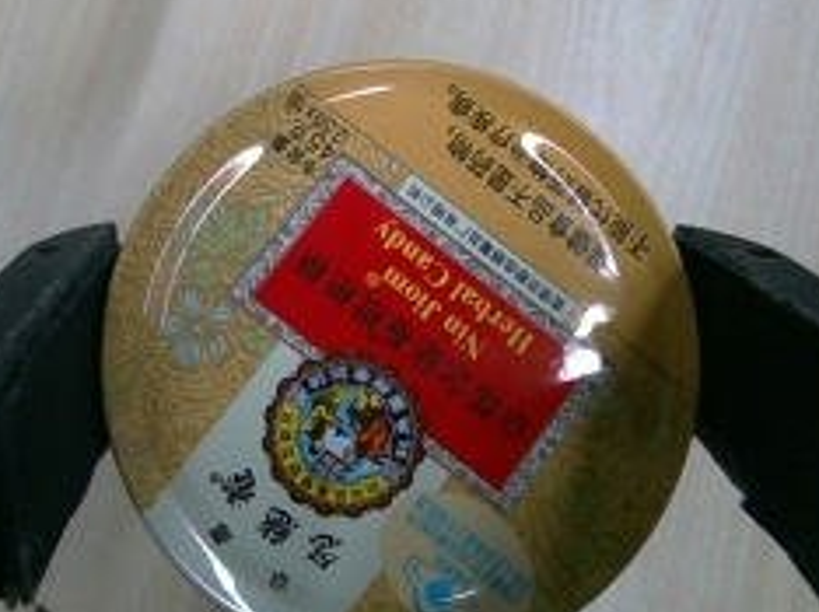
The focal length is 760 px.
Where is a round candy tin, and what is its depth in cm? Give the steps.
Position in the image: (400, 330)
Opposite edges: (106, 351), (694, 351)
Size in the image = 694 - 106 = 588 px
Physical size ~ 6.6 cm
Distance = focal length * physical size / size in the image = 760 * 6.6 / 588 = 8.5 cm
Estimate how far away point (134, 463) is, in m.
0.083
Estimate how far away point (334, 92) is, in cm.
8.5
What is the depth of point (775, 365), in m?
0.079
